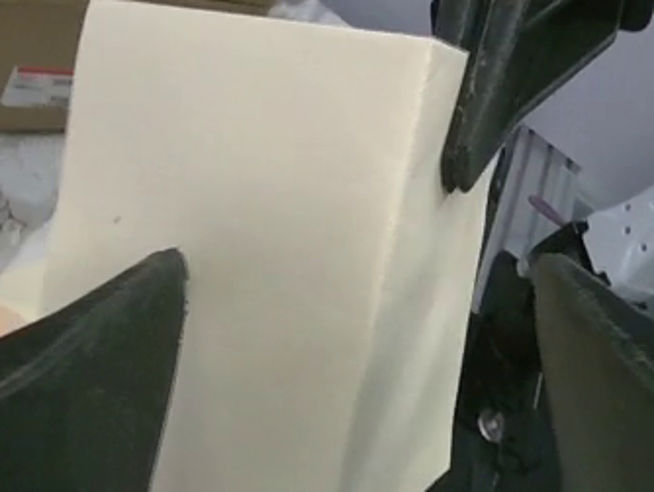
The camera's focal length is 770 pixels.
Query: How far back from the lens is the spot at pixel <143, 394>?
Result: From where the picture was taken, the spot at pixel <143, 394> is about 12.9 centimetres away.
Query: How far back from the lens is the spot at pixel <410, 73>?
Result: From where the picture was taken, the spot at pixel <410, 73> is about 13.5 centimetres away.
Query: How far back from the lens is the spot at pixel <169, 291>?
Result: From where the picture was taken, the spot at pixel <169, 291> is about 14.0 centimetres away.
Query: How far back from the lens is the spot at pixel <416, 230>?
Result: From where the picture was taken, the spot at pixel <416, 230> is about 14.9 centimetres away.
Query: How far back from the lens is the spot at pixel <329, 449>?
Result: From where the picture was taken, the spot at pixel <329, 449> is about 14.5 centimetres away.
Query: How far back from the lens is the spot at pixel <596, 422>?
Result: From where the picture was taken, the spot at pixel <596, 422> is about 10.6 centimetres away.
